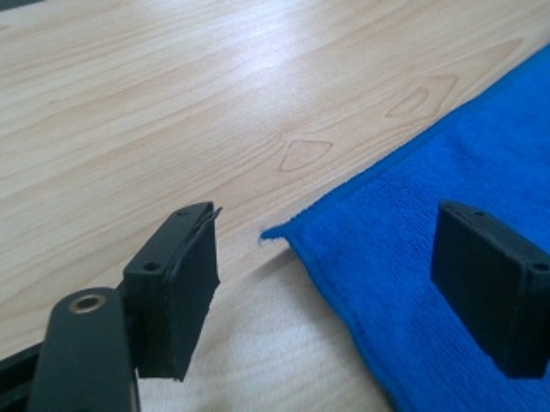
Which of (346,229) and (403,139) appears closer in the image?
(346,229)

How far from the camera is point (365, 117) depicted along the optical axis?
0.195m

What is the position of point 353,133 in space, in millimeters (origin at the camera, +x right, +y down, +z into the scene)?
(40, -37, 188)

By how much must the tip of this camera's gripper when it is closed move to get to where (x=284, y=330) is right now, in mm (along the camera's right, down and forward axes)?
(-9, 37, 21)

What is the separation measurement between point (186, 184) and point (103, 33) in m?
0.123

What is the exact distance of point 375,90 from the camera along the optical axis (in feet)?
0.681

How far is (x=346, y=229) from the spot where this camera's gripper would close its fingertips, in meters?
0.045

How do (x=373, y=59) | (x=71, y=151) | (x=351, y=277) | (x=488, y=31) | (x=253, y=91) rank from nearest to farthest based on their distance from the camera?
(x=351, y=277) < (x=71, y=151) < (x=253, y=91) < (x=373, y=59) < (x=488, y=31)

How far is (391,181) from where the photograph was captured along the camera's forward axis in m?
0.169

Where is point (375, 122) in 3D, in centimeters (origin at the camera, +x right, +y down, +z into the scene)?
(5.3, -4.3, 19.3)

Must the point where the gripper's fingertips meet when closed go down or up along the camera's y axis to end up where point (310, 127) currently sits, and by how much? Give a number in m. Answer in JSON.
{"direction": "up", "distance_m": 0.047}

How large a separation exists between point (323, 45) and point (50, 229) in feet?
0.583

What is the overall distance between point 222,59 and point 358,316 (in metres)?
0.159

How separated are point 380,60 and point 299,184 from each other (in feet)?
0.352

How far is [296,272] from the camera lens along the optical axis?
146mm

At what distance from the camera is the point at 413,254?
0.146 m

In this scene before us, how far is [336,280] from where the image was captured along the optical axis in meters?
0.143

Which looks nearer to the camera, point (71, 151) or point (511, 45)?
point (71, 151)

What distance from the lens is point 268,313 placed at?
0.137 m

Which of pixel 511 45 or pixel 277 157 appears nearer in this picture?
pixel 277 157

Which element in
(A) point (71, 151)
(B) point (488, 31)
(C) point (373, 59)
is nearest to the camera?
(A) point (71, 151)

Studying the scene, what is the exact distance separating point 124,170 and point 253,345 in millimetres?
96

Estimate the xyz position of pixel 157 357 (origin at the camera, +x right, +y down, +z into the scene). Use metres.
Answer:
(-0.022, 0.029, 0.072)

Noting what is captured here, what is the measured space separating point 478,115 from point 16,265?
22.5 cm

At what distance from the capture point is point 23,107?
0.607 feet

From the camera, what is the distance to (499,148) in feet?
0.601

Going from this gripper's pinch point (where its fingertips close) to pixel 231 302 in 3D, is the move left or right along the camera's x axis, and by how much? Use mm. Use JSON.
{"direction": "left", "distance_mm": 29}
